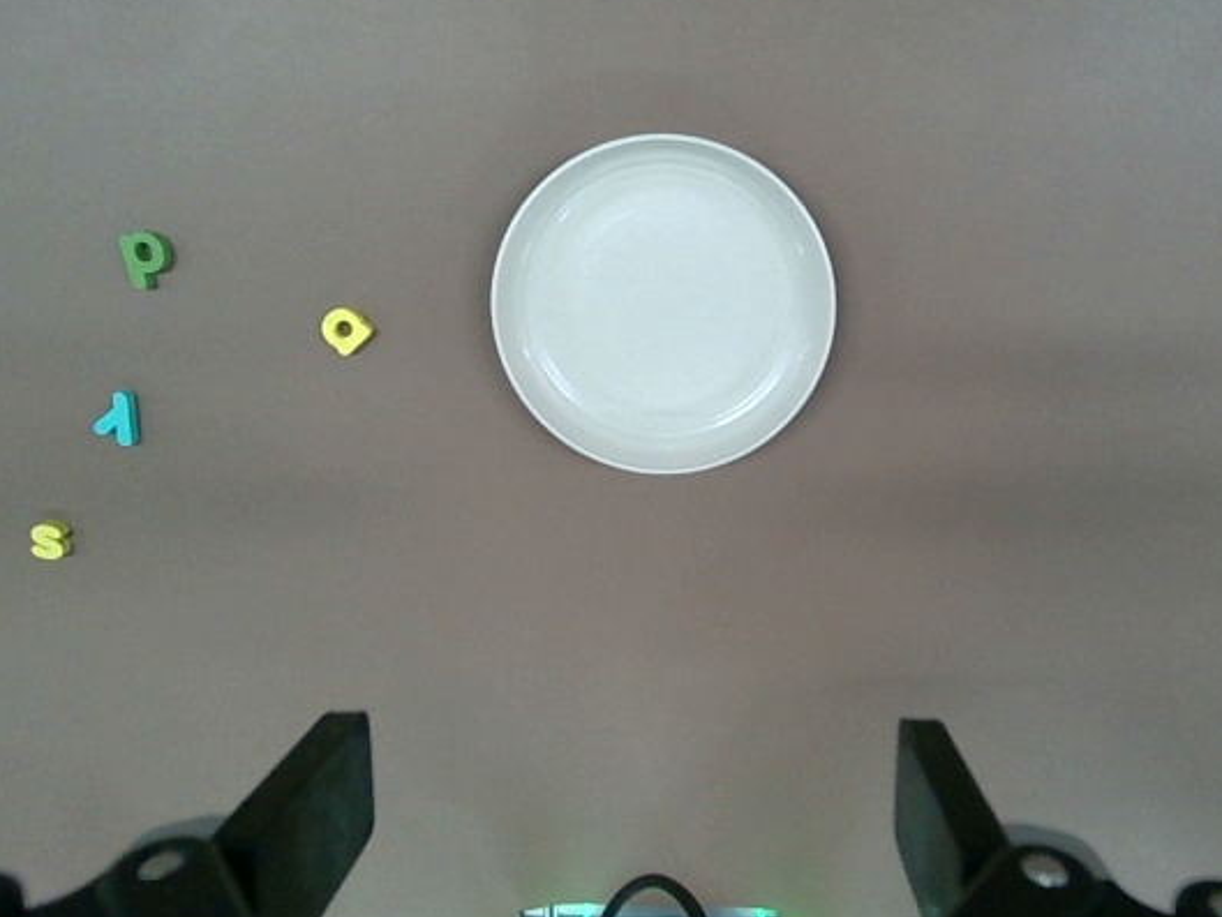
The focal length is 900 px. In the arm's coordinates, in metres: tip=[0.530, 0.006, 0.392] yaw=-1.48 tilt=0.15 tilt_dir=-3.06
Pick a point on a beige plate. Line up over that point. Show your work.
Beige plate: pixel (664, 303)
Spot straight below the gripper: (676, 338)
Offset right in the picture ≈ -0.007 m
Offset up in the picture ≈ 0.022 m
Picture right, in the arm's axes = (cos(yaw), sin(yaw)) = (cos(-1.48), sin(-1.48)) = (0.091, -0.996)
Picture up, in the arm's axes = (-sin(yaw), cos(yaw)) = (0.996, 0.091)
Move = offset right × picture right + offset up × picture up = -0.007 × (0.091, -0.996) + 0.022 × (0.996, 0.091) = (0.021, 0.009) m
Goal = tip + move = (0.530, 0.006) + (0.021, 0.009) = (0.551, 0.015) m
Distance to move = √(0.021² + 0.009²) = 0.023 m
Lined up before the move (within 0.02 m)? 0.023 ≥ 0.02, so no
